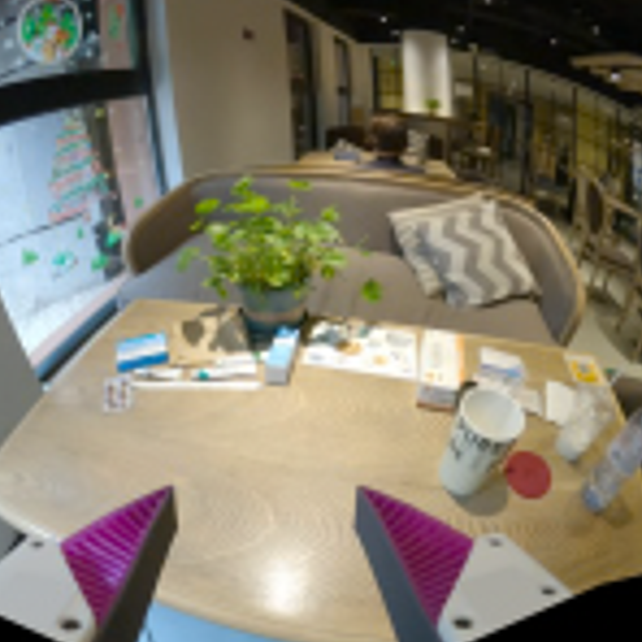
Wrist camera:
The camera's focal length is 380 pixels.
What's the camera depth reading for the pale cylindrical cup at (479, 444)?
~0.400 m
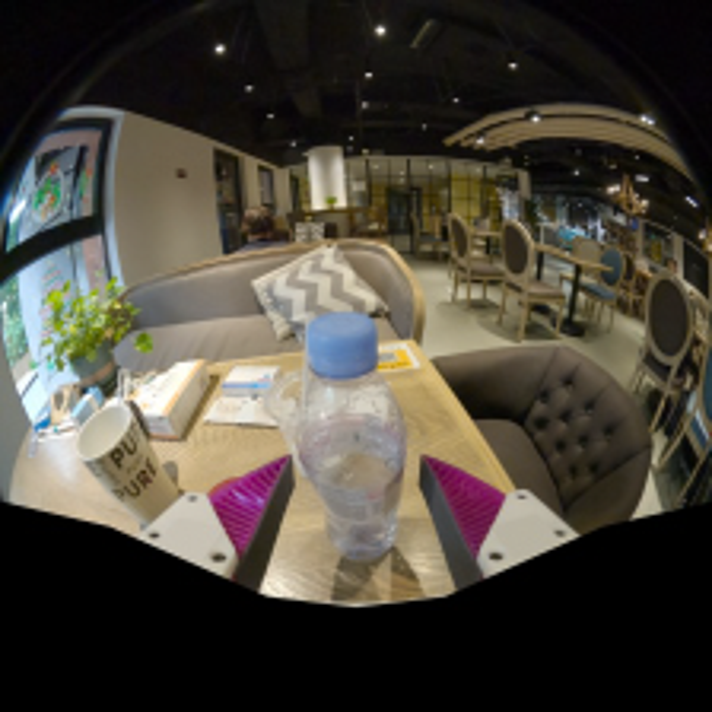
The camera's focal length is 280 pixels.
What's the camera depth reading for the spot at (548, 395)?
~0.592 m
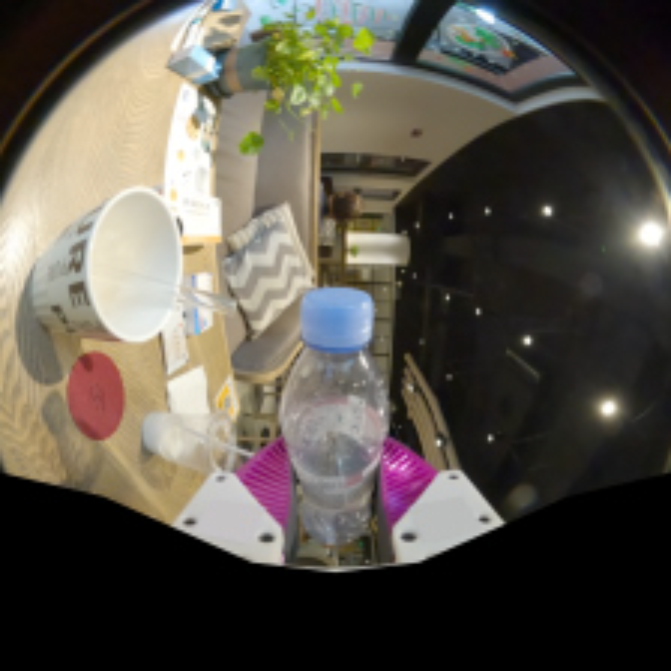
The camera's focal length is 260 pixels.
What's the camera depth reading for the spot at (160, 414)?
~0.261 m
